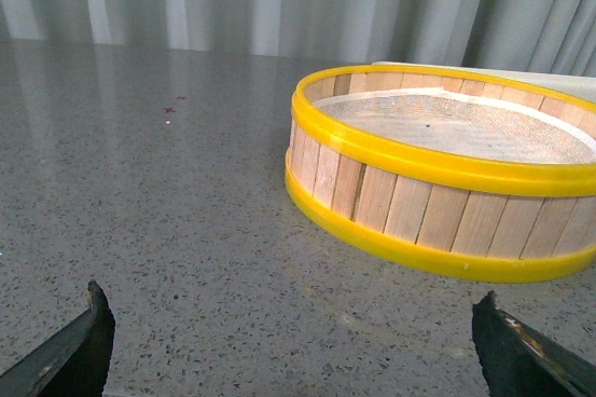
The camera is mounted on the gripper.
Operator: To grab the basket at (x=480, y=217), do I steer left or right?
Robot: right
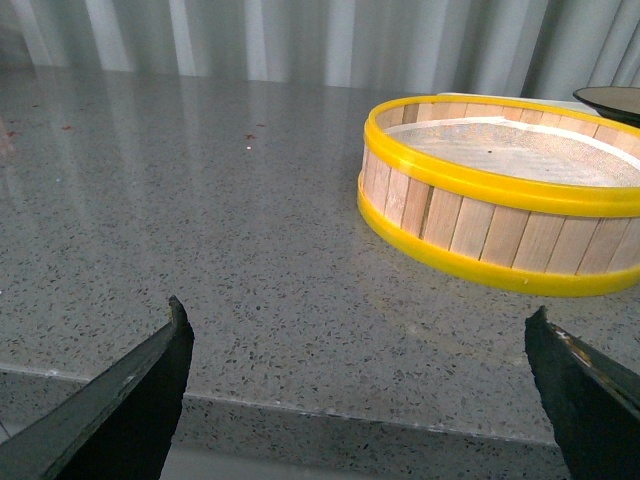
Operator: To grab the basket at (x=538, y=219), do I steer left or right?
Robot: right
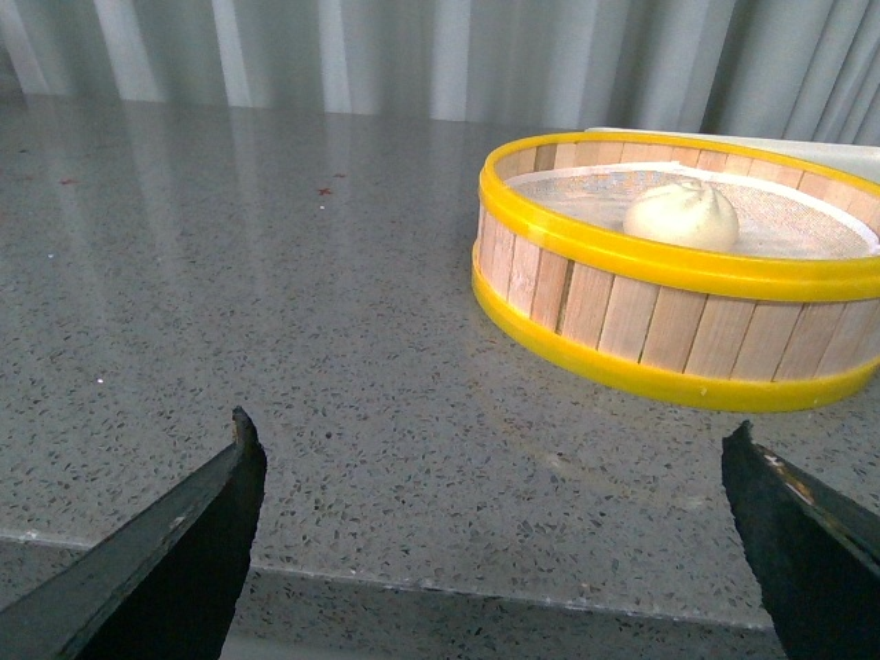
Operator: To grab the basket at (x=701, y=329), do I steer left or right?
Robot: right
